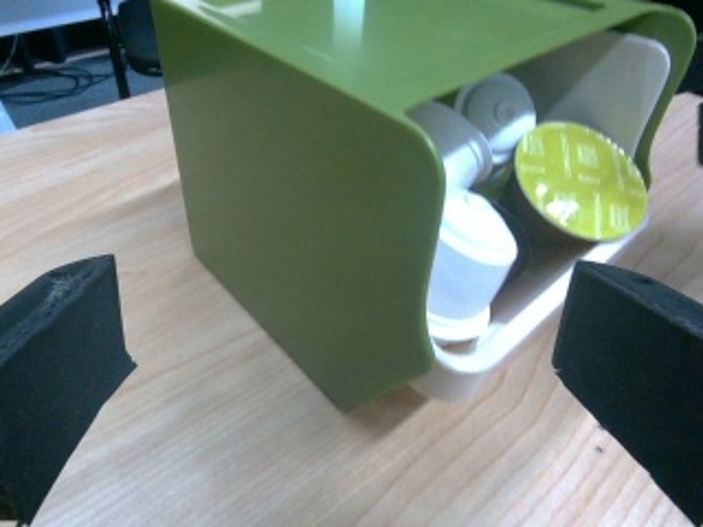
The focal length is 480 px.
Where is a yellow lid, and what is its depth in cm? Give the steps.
Location: (581, 181)
Endpoints: (532, 132), (631, 231)
Span in the image = √((631 - 532)² + (231 - 132)²) = 140 px
True span ≈ 5.2 cm
Depth = focal length · true span / span in the image = 480 · 5.2 / 140 = 17.8 cm
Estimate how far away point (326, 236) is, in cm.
14.4
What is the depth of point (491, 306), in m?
0.174
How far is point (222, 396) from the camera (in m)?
0.197
